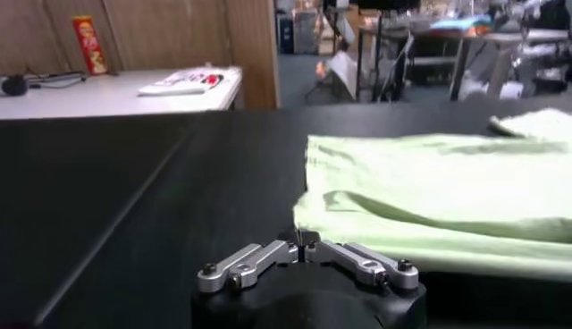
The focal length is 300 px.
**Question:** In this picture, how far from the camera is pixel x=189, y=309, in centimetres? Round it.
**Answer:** 23 centimetres

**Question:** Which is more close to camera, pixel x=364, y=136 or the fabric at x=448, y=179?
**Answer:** the fabric at x=448, y=179

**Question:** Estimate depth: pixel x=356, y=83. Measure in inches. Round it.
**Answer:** 130 inches

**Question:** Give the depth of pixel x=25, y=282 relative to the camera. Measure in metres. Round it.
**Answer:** 0.26 metres

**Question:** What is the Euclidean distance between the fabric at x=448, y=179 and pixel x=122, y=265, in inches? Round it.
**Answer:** 15 inches

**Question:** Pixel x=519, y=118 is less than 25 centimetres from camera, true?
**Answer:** no

